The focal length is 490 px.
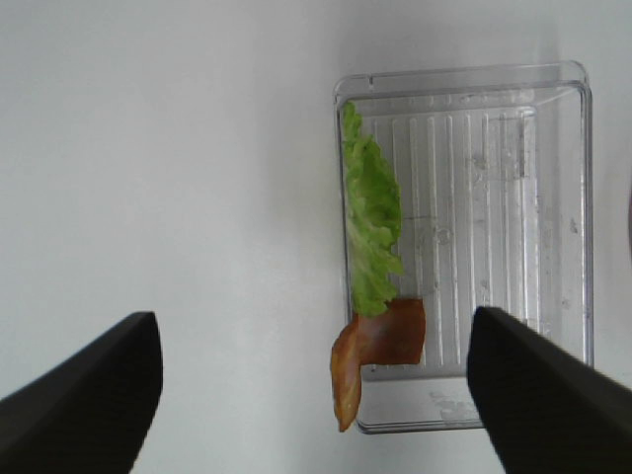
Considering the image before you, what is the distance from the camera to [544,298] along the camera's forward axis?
315mm

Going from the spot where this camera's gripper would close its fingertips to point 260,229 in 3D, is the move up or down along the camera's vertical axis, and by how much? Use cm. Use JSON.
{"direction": "up", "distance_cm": 2.3}

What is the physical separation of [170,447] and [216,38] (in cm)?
26.7

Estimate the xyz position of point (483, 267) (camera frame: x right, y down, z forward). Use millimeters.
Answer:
(108, 33, 314)

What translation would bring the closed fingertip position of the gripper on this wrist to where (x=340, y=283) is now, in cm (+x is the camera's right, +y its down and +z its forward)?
(1.7, 1.3, 19.5)

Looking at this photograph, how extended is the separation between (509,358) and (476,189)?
0.733 feet

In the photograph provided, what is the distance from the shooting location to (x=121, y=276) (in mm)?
316

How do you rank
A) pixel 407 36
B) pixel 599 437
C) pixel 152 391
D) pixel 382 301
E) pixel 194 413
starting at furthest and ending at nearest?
pixel 194 413, pixel 407 36, pixel 382 301, pixel 152 391, pixel 599 437

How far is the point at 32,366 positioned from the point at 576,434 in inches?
13.30

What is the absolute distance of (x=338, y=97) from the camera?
0.302 meters

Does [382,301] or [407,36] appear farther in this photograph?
[407,36]

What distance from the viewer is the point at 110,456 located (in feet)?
0.305

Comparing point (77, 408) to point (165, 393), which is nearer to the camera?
point (77, 408)

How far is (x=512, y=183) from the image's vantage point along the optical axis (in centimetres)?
30.9

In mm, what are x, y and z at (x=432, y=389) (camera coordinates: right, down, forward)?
(77, 114, 321)

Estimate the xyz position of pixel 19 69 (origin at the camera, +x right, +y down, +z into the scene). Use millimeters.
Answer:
(-183, -91, 306)

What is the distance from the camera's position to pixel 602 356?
1.044ft

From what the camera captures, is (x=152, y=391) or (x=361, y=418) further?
(x=361, y=418)

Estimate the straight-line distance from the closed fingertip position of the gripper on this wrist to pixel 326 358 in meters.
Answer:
0.209

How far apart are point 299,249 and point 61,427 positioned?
240mm

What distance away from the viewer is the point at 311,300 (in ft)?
1.038

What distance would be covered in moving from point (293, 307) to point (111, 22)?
0.694ft

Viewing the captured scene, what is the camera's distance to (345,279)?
307mm

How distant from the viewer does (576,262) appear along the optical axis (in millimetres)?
310

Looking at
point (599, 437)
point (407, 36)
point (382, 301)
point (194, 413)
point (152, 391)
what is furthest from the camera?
point (194, 413)

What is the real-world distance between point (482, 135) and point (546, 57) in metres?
0.061

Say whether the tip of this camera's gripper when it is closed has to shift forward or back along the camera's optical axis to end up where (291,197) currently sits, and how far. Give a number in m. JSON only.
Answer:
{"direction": "forward", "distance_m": 0.190}
